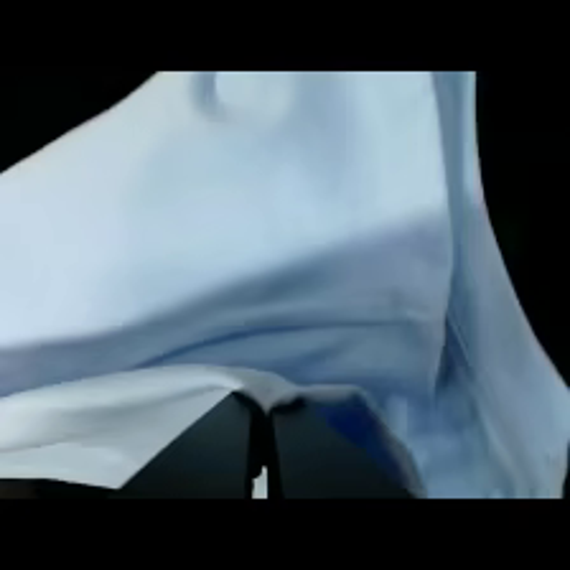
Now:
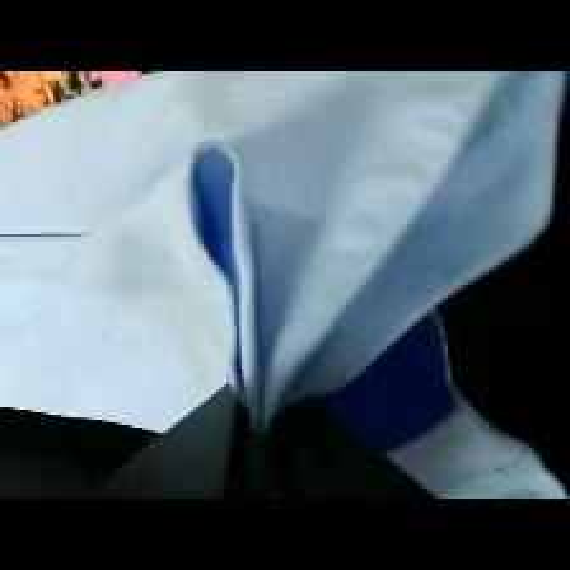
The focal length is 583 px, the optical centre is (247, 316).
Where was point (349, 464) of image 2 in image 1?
on the gripper
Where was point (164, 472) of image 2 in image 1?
on the gripper
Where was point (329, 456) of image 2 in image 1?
on the gripper
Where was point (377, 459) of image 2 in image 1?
on the gripper
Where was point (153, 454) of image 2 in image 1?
on the gripper
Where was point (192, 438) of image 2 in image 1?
on the gripper
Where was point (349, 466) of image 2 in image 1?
on the gripper
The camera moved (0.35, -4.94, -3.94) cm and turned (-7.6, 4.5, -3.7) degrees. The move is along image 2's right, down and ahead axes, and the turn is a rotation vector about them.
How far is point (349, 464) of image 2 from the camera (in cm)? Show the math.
Same point in image 1: it moves with the camera, so can't triangulate
Estimated depth ≈ 13.5 cm
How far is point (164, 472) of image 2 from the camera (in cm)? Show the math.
Same point in image 1: it moves with the camera, so can't triangulate
Estimated depth ≈ 12.9 cm
